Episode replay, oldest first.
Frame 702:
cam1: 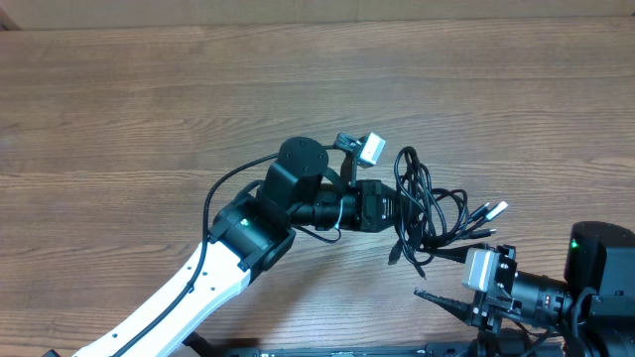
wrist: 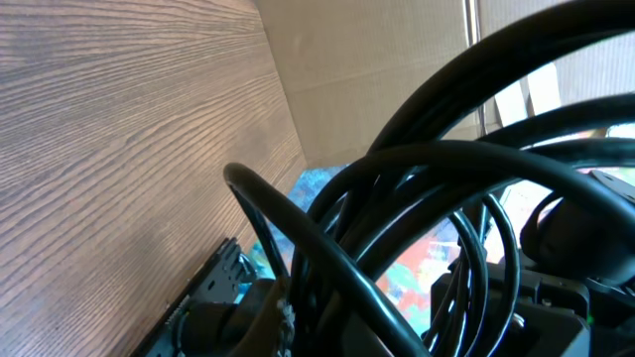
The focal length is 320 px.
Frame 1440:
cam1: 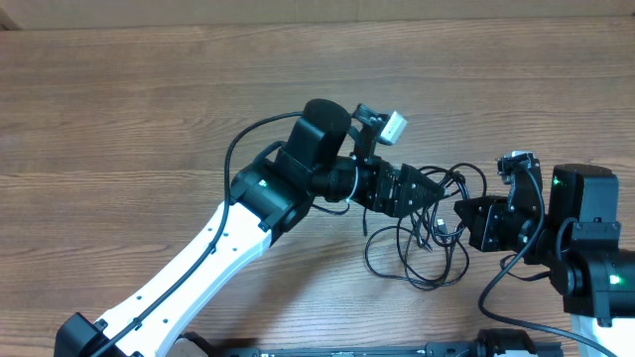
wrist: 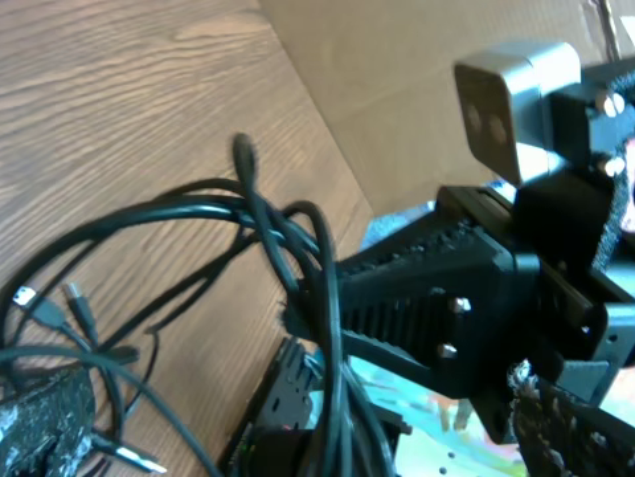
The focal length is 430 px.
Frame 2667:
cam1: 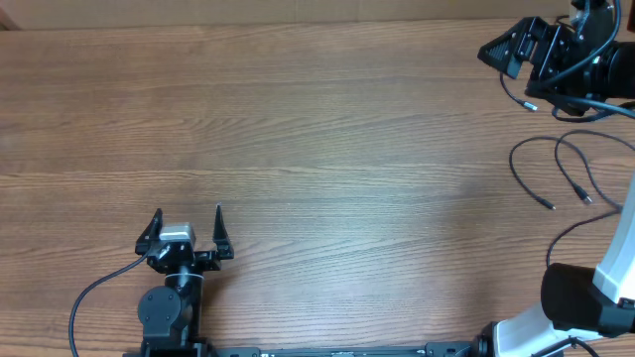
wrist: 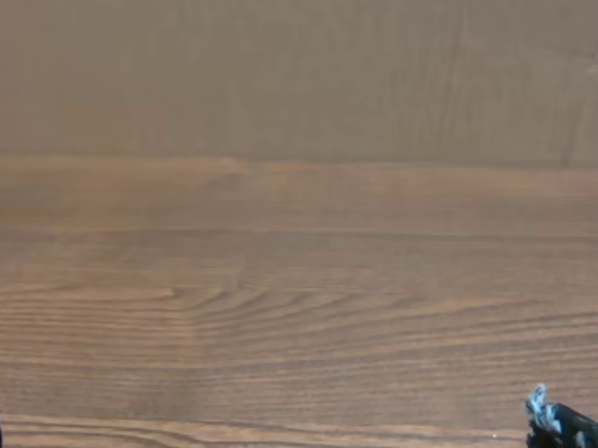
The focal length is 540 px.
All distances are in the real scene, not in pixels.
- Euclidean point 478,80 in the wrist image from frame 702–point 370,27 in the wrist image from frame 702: 687 mm.
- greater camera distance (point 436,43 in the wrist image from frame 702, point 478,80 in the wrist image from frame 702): Point 436,43 in the wrist image from frame 702.
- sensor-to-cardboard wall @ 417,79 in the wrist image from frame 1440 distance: 704 mm.
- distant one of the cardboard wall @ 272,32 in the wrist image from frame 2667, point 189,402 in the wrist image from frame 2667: The cardboard wall @ 272,32 in the wrist image from frame 2667.
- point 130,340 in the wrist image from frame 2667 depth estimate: 352 mm.
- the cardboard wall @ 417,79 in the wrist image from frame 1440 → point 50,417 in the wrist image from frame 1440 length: 723 mm.
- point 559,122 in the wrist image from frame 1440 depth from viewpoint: 131 mm.
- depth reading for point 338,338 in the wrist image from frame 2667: 361 mm.
